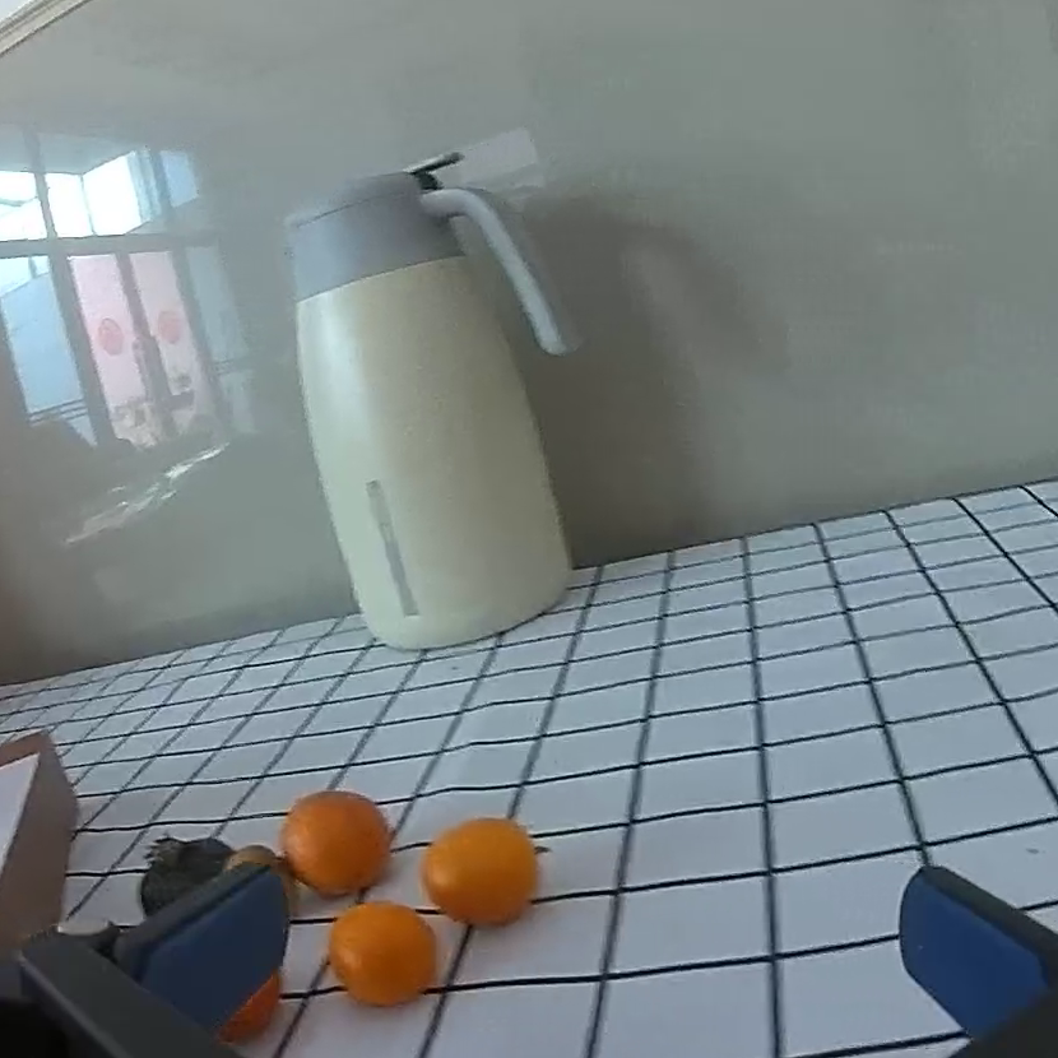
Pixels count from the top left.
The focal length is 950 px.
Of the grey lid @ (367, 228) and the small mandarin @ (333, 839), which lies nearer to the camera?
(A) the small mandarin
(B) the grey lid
A
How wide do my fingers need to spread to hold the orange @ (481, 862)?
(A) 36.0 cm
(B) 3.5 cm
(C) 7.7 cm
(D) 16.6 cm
B
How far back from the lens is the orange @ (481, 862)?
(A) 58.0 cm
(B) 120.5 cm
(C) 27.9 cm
C
